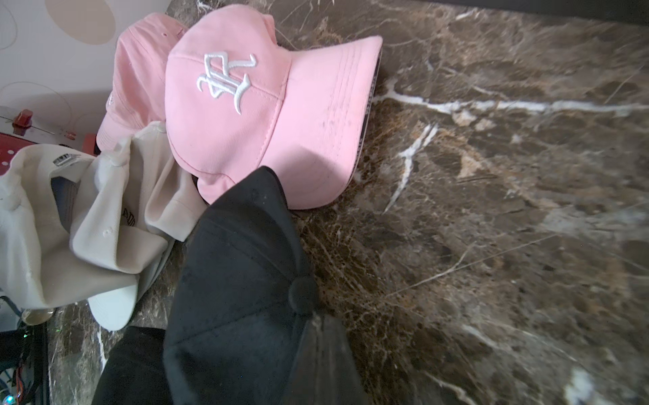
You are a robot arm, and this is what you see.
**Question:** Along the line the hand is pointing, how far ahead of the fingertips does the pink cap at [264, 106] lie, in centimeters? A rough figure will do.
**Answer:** Roughly 14 centimeters.

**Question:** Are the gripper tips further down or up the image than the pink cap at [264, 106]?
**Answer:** The gripper tips are further down in the image.

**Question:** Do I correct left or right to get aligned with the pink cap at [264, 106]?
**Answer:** I'd say left.

